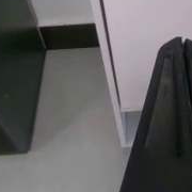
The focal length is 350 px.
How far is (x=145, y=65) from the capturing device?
46.9cm

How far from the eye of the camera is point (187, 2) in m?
0.373

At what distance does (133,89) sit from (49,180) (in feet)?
0.924

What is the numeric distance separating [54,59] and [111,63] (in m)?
0.392

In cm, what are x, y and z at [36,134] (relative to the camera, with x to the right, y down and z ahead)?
(-11.7, 7.8, 75.0)

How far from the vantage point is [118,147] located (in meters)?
0.702

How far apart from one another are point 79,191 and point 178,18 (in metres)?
0.405

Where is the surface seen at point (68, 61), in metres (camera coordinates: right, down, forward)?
(-0.061, -0.082, 0.835)

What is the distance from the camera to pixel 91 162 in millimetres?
697

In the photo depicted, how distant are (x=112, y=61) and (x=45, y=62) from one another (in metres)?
0.397

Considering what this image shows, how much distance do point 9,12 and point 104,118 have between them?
279 mm

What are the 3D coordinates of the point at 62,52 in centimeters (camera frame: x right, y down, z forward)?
(-7.7, -10.3, 84.6)

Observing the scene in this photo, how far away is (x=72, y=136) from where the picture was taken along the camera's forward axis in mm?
733

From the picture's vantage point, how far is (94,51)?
840mm

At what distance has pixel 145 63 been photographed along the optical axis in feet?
1.523

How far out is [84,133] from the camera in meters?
0.731

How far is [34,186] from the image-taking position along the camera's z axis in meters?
0.695
